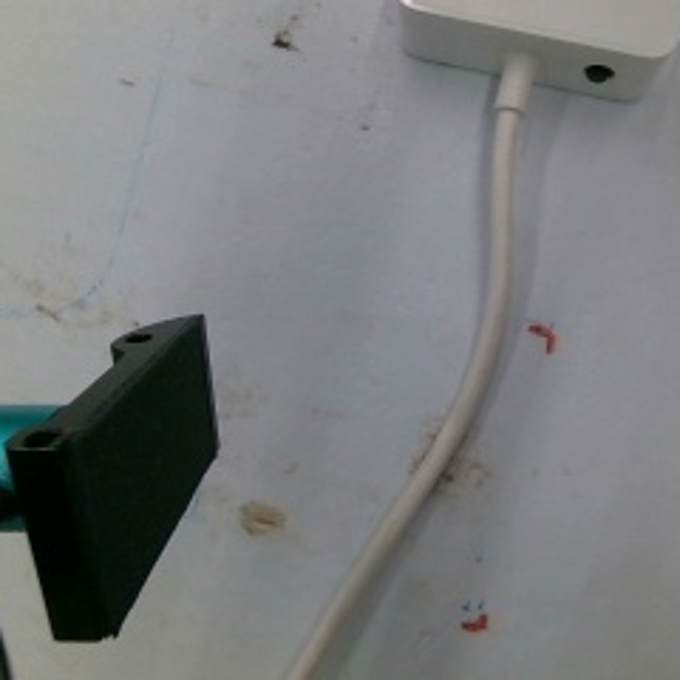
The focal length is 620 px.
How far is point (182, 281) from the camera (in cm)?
21.5
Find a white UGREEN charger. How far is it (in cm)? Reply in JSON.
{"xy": [602, 43], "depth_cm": 17.6}
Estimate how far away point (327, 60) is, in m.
0.213
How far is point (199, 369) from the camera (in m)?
0.107
